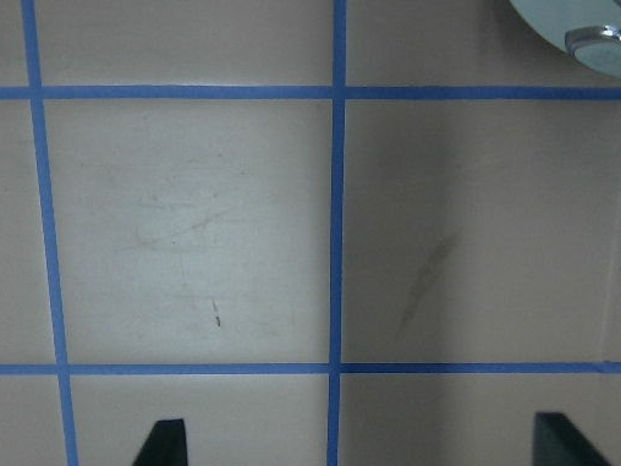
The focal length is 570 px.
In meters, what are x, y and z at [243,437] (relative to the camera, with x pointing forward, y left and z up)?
(0.517, 0.060, -0.185)

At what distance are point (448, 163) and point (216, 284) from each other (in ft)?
0.714

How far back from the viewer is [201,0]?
42.8cm

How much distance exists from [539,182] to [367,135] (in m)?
0.148

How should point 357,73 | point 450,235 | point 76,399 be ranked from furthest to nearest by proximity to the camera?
point 76,399, point 450,235, point 357,73

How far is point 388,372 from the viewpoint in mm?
503

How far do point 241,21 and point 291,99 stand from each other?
7.0 cm

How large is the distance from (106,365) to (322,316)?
19.4 cm

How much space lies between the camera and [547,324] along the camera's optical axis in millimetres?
493

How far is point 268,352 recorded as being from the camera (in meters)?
0.498

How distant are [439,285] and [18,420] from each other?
1.290 ft

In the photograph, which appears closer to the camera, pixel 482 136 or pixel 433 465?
pixel 482 136

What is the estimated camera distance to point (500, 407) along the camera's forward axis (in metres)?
0.512

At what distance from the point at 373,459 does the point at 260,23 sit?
1.286 feet

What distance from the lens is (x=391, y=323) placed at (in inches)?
19.38

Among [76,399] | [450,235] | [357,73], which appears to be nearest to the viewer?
[357,73]

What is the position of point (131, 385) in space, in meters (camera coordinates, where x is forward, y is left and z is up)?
(0.504, 0.159, -0.135)

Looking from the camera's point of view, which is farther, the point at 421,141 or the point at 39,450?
the point at 39,450

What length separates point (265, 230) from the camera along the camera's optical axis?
1.548 feet

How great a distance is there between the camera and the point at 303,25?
43.4cm

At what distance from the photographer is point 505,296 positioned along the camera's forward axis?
487mm

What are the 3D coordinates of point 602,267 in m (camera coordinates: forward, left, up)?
(0.481, -0.249, -0.029)

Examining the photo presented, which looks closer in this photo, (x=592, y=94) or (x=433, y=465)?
(x=592, y=94)
